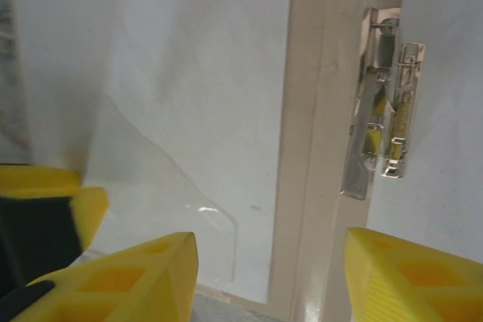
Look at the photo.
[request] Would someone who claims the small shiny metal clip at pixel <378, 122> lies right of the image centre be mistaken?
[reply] No
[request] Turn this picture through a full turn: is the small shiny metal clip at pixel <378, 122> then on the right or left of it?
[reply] Right
